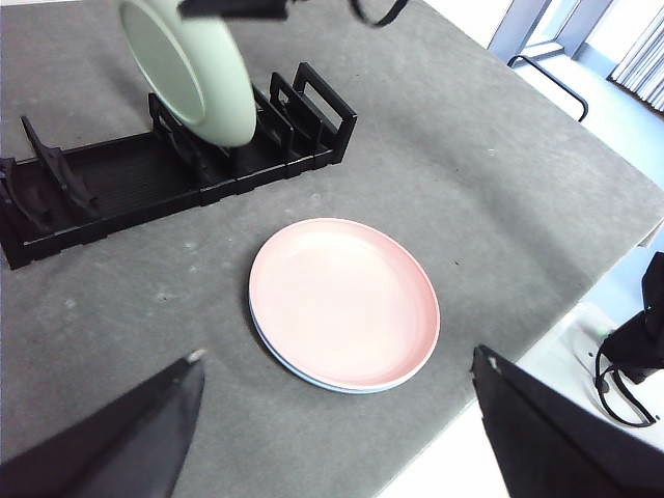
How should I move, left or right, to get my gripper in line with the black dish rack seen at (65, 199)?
left

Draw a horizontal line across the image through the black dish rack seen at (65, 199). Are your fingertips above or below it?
below

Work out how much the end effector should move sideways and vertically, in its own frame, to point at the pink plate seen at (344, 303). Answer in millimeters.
right: 4 millimeters; down: 161 millimeters

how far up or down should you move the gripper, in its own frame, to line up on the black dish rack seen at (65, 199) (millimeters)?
down: 47 millimeters

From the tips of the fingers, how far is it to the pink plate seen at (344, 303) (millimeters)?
385 millimeters

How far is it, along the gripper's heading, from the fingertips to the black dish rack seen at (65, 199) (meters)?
0.353 meters

